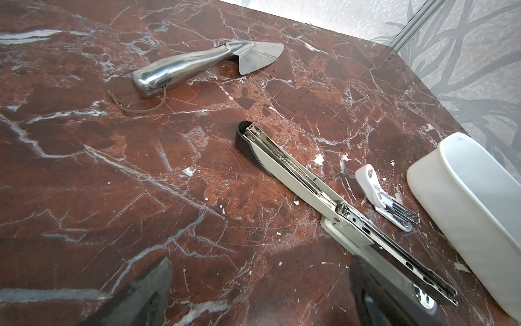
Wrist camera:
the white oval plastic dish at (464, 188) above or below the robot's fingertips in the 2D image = above
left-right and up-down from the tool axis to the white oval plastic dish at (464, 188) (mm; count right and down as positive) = [258, 42]
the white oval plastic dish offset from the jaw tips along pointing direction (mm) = 126
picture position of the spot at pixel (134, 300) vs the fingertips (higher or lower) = lower
